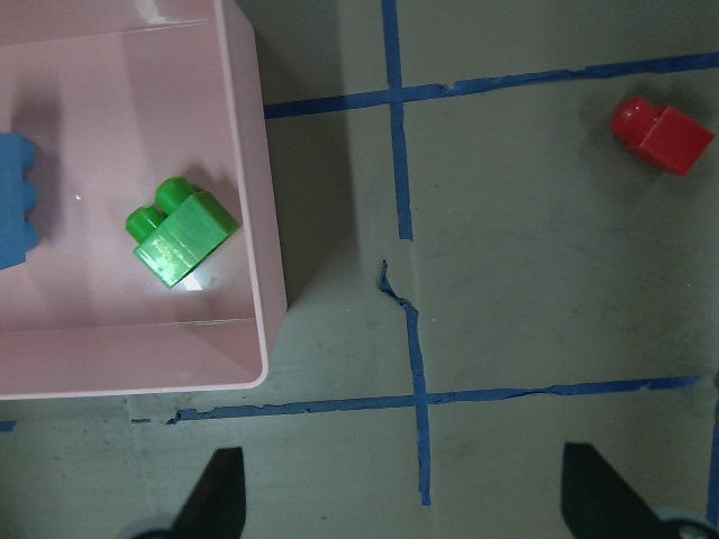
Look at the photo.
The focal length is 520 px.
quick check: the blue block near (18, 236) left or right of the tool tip left
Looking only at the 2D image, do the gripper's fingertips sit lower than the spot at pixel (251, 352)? yes
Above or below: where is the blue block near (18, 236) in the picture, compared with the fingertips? above
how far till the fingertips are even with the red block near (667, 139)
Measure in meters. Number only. 0.195
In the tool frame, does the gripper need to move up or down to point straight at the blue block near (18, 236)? up
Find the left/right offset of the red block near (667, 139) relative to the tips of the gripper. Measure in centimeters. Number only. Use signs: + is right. 18.7
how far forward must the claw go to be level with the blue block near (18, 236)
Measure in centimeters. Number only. 22.3
